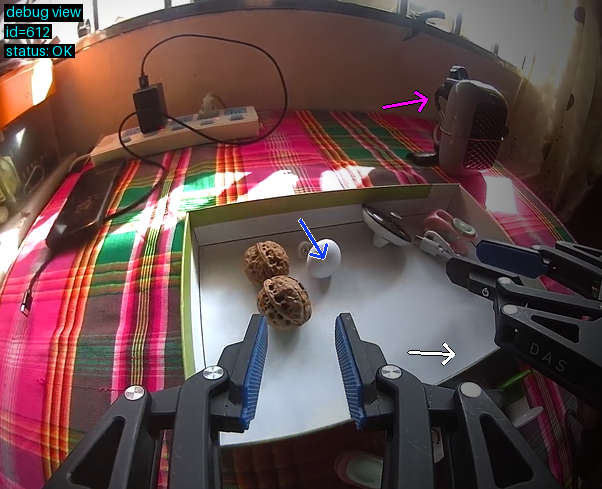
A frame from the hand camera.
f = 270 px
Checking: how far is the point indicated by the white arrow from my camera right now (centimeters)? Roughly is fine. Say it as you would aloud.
fourteen centimetres

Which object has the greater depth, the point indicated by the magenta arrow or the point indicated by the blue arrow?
the point indicated by the magenta arrow

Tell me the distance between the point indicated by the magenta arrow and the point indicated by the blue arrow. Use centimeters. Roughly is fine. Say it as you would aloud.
fifty centimetres

